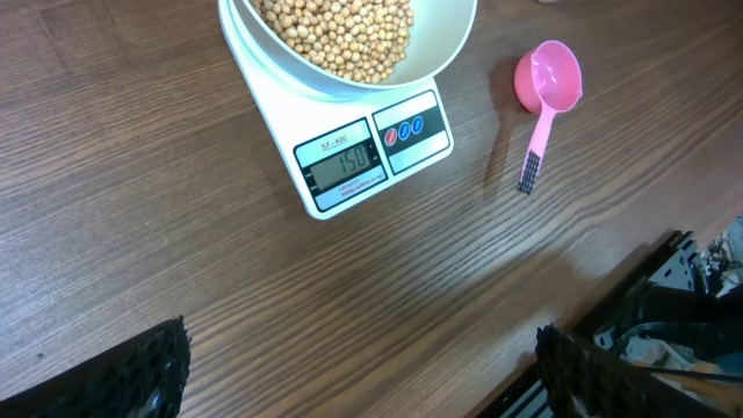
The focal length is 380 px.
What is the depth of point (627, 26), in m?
0.489
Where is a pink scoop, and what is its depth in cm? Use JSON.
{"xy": [548, 69], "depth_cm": 40.3}
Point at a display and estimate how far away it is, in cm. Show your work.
Location: (346, 163)
Endpoints: (314, 180), (368, 153)
Size in the image = √((368 − 314)² + (180 − 153)²) = 60 px
Real size ≈ 5.0 cm
Depth = focal length × real size / size in the image = 380 × 5.0 / 60 = 31.7 cm
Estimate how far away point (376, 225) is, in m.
0.331
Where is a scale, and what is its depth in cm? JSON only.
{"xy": [356, 141], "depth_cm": 30.3}
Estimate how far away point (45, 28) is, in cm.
23.7
